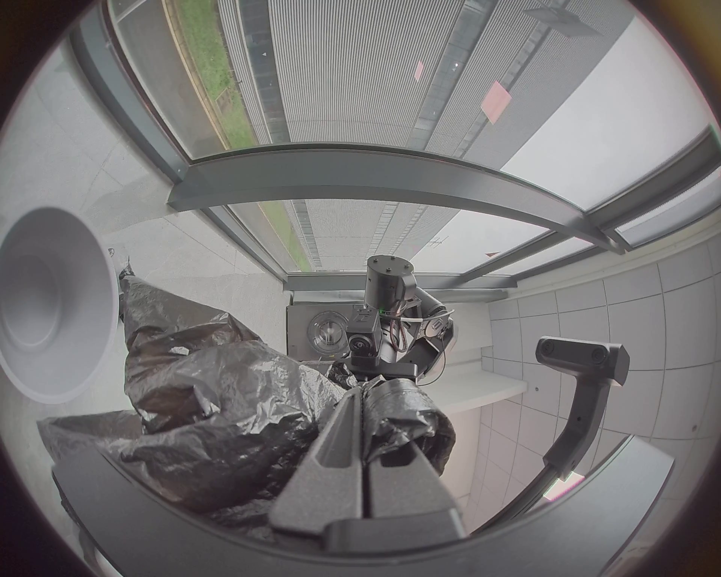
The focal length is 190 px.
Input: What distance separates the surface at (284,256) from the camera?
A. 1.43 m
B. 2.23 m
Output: A
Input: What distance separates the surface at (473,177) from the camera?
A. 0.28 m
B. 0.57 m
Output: B
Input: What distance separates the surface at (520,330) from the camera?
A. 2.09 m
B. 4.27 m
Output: A
